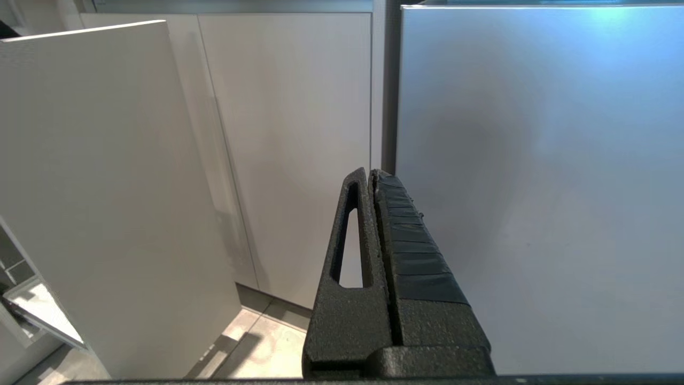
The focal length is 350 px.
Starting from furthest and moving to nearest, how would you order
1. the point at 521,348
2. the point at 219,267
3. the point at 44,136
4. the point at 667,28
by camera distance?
the point at 219,267 > the point at 521,348 > the point at 44,136 > the point at 667,28

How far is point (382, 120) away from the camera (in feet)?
1.752

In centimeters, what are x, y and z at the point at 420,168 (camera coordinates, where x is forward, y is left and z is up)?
(45.5, -10.3, 3.5)

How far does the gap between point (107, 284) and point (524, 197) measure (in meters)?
0.602

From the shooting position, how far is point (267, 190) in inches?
28.39

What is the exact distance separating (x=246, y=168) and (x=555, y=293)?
22.83 inches

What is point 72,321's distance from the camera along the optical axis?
487 mm

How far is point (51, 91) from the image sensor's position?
1.328 ft

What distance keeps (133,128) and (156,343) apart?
15.76 inches

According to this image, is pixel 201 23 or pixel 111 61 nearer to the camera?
pixel 111 61

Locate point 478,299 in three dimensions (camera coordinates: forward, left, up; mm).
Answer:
(516, -204, -156)

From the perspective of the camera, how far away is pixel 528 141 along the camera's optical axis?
14.83 inches

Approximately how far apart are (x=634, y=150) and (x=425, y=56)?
231 millimetres

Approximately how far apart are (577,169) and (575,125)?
0.049 m

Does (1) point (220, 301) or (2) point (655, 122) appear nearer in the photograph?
(2) point (655, 122)

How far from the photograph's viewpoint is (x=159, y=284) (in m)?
0.615

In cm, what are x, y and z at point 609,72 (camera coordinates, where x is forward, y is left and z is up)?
(31.5, -24.8, 11.4)

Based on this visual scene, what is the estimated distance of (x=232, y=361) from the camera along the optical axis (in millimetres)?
877

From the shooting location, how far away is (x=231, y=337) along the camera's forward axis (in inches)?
36.67

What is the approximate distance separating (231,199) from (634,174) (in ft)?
2.321

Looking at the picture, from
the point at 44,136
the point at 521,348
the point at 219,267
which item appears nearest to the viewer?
the point at 44,136

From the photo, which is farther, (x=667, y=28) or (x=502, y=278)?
(x=502, y=278)

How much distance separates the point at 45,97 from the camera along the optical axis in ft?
1.313
